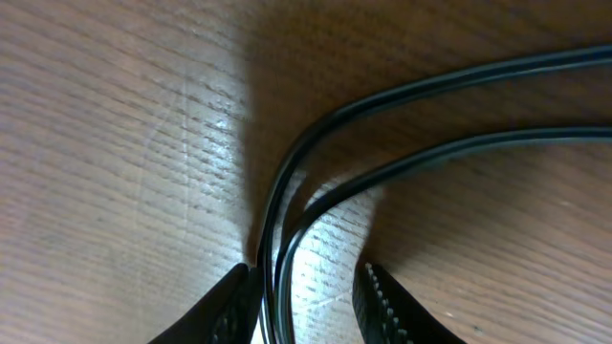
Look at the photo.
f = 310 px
Of the spot at pixel x=245, y=225 and the spot at pixel x=70, y=301, the more distant from the viewpoint is the spot at pixel x=70, y=301.
As far as I can tell, the spot at pixel x=118, y=87 is 0.08 meters from the camera.
The distance between the lens and the spot at pixel x=195, y=226 is 0.09 meters.
The photo places the spot at pixel x=263, y=199 at a depth of 0.09 meters.
Measured from the camera, the farther of the spot at pixel x=241, y=26 and the spot at pixel x=221, y=237 is the spot at pixel x=221, y=237.
